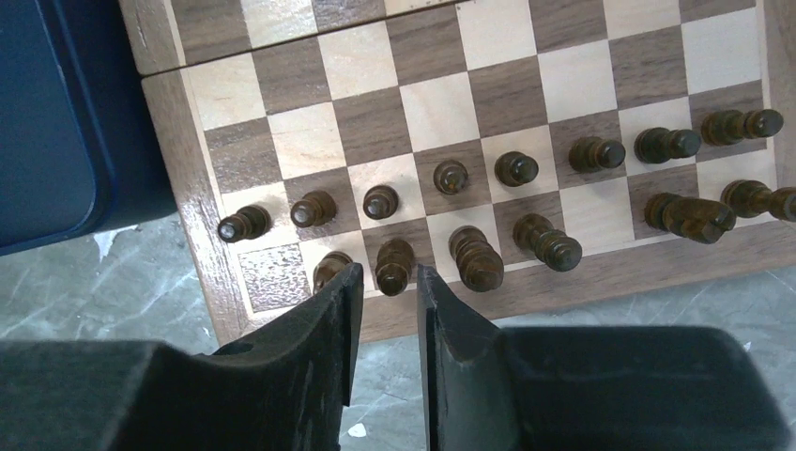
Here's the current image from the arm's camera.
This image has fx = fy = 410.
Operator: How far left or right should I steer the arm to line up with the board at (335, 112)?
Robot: About 0.026 meters to the left, I think.
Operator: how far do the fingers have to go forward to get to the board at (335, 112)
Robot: Roughly 0.074 meters.
